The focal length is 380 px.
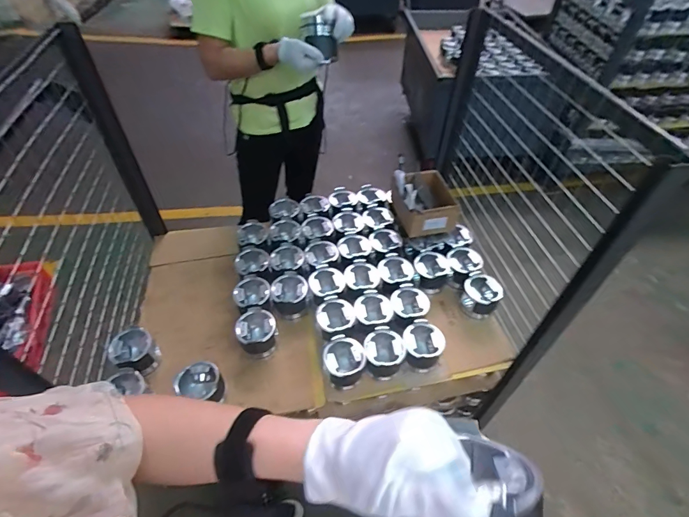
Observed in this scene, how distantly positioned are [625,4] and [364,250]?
1.724 meters

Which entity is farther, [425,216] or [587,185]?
[587,185]

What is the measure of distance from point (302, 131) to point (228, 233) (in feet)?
1.394

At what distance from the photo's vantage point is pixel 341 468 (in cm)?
27.2

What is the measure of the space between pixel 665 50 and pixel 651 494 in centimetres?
190.4

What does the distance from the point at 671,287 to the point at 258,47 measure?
2.138 m

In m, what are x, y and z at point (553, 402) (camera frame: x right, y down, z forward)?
(0.833, 0.575, 1.528)

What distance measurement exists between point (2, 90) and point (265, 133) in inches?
28.49

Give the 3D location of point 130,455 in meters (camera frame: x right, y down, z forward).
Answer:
(-0.165, 0.152, 0.297)

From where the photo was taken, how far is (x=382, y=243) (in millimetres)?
1164

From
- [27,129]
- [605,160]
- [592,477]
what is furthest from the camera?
[605,160]

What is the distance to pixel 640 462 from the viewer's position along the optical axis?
4.469 feet

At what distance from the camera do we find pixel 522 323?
3.399 ft

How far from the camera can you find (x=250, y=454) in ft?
1.019

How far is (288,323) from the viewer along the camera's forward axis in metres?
1.048

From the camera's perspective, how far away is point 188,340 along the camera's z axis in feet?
3.435

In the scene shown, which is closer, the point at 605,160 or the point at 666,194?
the point at 666,194

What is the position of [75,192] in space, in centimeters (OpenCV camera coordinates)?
(-58.3, -14.3, 83.1)

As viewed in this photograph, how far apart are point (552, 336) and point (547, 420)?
860 mm

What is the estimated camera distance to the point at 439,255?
44.49 inches

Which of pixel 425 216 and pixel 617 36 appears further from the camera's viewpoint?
pixel 617 36

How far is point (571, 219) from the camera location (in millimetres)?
2283

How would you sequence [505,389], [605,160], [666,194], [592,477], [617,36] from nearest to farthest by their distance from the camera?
[666,194], [505,389], [592,477], [617,36], [605,160]
